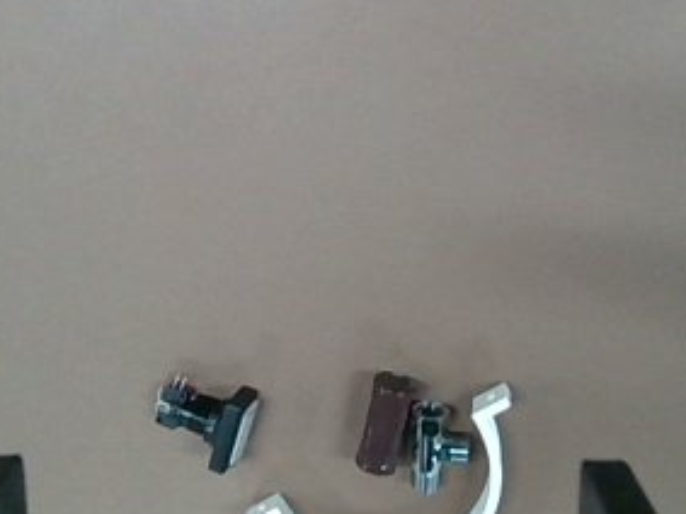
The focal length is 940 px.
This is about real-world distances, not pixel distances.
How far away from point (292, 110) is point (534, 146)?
0.155m

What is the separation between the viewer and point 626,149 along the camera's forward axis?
58.3cm

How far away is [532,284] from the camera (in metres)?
0.613

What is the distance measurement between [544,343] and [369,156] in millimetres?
168

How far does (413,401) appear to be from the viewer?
2.079 feet

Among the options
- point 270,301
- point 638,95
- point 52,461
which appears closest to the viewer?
point 638,95

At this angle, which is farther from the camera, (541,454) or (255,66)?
(541,454)

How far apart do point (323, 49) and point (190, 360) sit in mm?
228

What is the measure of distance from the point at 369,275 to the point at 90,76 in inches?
8.70

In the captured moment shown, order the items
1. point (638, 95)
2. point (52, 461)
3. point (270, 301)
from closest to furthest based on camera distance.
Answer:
point (638, 95) < point (270, 301) < point (52, 461)

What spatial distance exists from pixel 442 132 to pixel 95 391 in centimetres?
29.6

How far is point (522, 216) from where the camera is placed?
1.970 feet

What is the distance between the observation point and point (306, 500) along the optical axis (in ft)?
2.197

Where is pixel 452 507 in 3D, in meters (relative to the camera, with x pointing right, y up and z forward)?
(0.075, -0.170, 0.662)

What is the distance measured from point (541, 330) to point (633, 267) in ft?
0.237

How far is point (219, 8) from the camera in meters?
0.579

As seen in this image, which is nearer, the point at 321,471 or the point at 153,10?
the point at 153,10

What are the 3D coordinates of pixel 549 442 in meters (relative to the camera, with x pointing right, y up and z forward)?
(0.138, -0.123, 0.643)

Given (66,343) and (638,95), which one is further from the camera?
(66,343)

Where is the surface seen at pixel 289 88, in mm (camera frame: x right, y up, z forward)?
(-34, 107, 590)

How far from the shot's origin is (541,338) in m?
0.622

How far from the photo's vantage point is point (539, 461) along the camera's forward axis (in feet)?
2.122

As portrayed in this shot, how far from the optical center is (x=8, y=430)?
673mm
